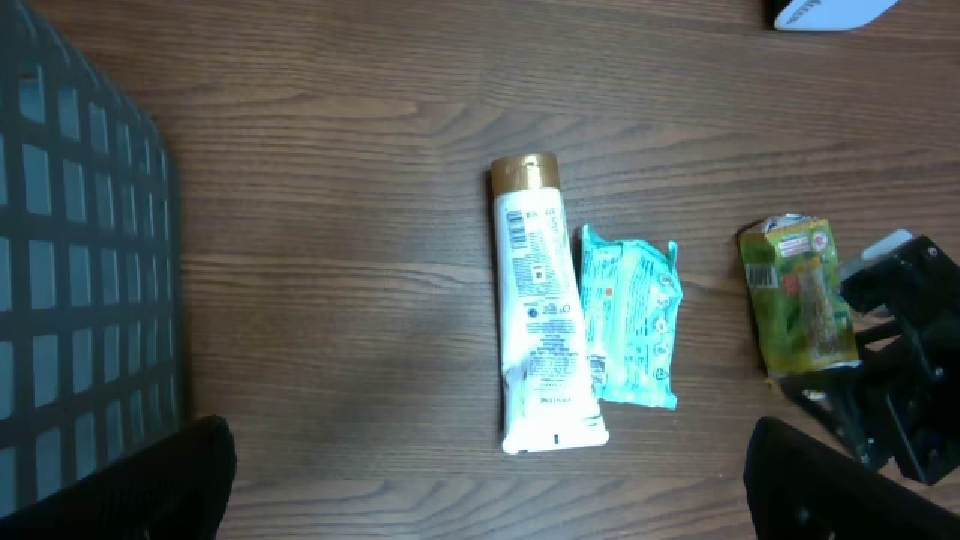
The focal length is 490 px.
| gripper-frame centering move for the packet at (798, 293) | right: 23.4 cm / down: 9.9 cm |
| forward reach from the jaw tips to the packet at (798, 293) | 24.2 cm |
